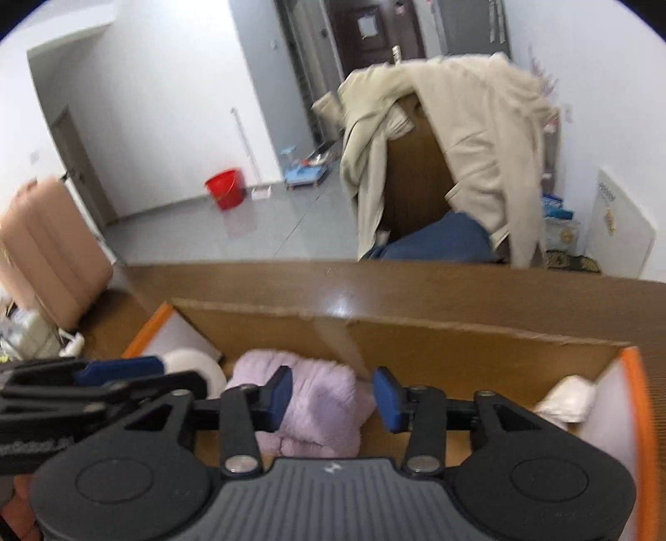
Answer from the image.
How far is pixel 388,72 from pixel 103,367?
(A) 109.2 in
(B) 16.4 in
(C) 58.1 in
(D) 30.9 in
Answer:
D
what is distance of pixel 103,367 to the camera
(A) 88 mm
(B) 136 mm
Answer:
B
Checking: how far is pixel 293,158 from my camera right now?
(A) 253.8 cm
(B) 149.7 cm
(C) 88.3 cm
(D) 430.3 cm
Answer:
A
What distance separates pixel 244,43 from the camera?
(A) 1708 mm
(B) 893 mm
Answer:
A
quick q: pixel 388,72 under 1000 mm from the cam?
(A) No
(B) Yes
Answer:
B
